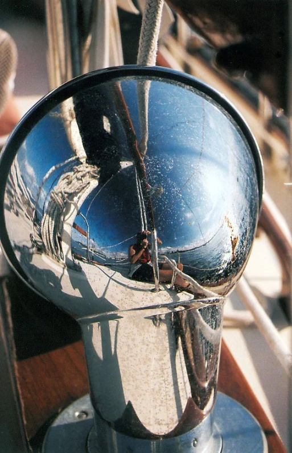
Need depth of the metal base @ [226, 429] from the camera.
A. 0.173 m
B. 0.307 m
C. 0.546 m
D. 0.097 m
C
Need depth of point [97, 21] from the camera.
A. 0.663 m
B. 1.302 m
A
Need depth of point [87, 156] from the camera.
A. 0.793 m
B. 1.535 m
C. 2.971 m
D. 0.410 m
D
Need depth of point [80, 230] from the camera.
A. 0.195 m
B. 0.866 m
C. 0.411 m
C
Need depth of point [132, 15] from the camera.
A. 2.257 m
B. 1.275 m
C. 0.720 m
C
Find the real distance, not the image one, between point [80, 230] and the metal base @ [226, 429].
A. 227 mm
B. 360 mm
A
